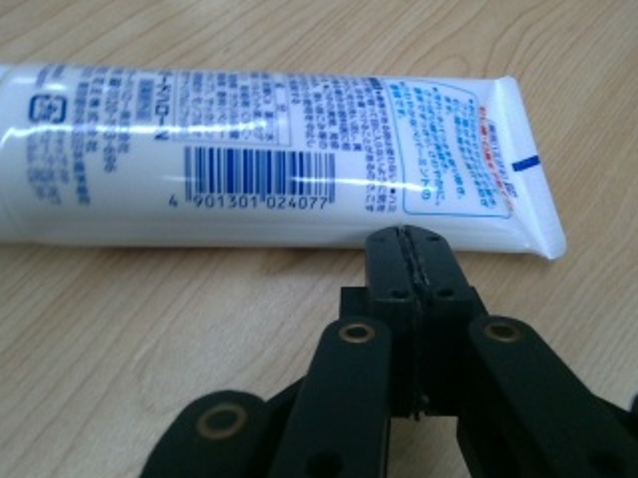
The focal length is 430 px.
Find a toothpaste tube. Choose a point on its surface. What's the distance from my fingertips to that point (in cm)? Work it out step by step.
Where the fingertips would meet: at (396, 263), depth ~ 11.2 cm
Toothpaste tube: at (94, 154), depth ~ 9.1 cm
Forward = object depth - fingertip depth = 9.1 - 11.2 = -2.1 cm
Right of the fingertips ~ -6.6 cm
Down from the fingertips ~ -2.5 cm
Total distance = sqrt(forward**2 + right**2 + down**2) = sqrt((-2.1)**2 + (-6.6)**2 + (-2.5)**2) = 7.4 cm
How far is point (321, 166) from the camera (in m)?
0.103
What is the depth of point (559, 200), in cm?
13.2
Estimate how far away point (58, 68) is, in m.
0.096
